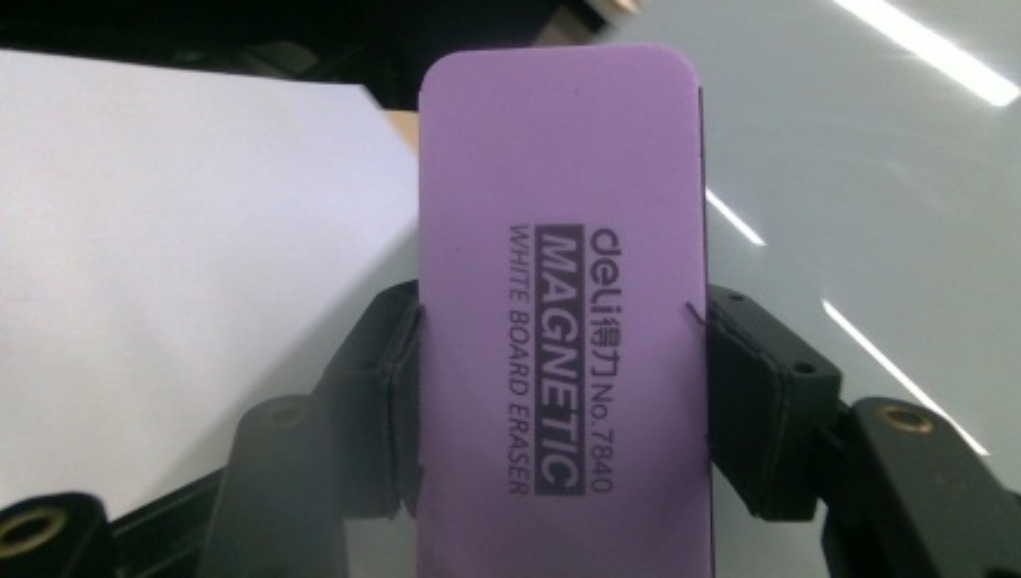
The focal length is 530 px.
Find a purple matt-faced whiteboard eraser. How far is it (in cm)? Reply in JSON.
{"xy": [564, 453], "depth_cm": 8.6}
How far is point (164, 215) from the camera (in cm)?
29.1
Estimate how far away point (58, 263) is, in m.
0.242
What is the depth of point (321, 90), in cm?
45.2
